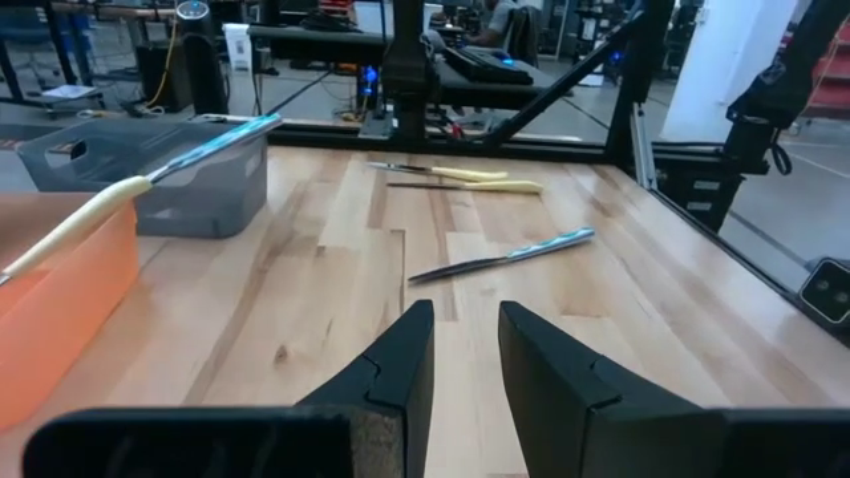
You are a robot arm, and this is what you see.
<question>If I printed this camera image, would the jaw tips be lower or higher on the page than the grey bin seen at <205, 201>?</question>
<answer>Lower.</answer>
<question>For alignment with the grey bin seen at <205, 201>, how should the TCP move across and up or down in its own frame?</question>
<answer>Left: 0.226 meters, down: 0.046 meters.</answer>
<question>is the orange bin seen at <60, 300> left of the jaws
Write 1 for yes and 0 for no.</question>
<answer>1</answer>
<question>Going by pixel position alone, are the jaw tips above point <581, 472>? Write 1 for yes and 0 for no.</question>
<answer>1.</answer>
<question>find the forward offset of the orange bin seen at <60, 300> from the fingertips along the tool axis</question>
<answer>0.131 meters.</answer>
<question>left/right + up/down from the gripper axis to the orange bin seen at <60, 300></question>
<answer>Left: 0.232 meters, down: 0.064 meters.</answer>
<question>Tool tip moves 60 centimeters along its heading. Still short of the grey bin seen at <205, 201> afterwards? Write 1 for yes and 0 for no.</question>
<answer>0</answer>
